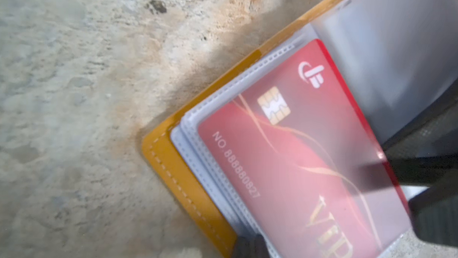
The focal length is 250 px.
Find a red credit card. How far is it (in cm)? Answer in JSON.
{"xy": [291, 156], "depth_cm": 9.1}
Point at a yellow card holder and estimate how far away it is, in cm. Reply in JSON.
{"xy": [174, 173], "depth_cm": 8.8}
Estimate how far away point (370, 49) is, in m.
0.105
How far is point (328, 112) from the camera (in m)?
0.093
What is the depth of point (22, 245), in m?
0.070
